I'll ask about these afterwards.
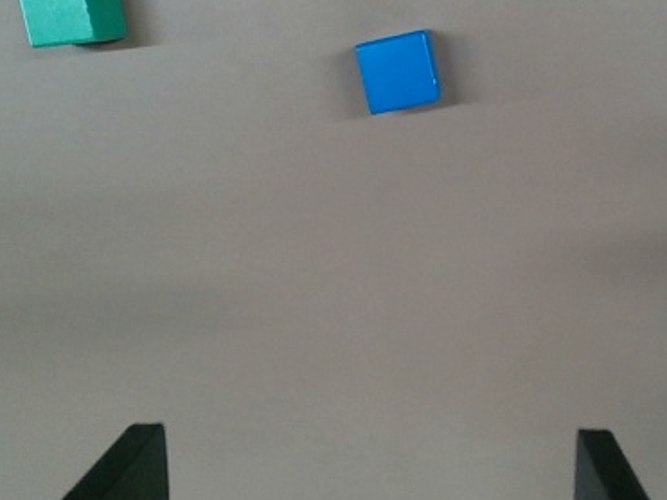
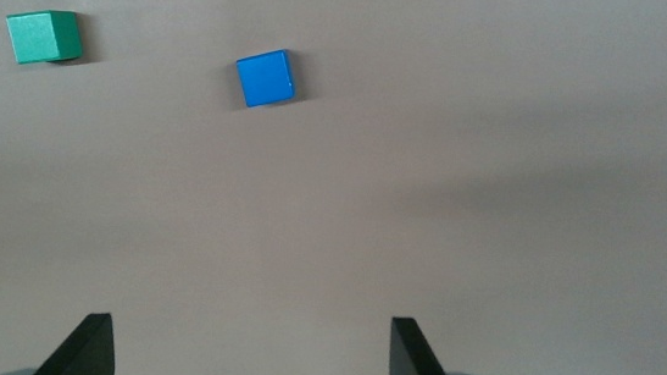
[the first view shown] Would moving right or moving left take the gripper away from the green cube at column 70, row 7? right
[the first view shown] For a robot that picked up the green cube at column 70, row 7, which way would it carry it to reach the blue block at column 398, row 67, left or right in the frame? right
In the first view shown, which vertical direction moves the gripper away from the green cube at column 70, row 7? down
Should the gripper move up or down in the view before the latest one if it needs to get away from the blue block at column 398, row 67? down
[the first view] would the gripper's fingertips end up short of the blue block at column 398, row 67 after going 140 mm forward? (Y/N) Y
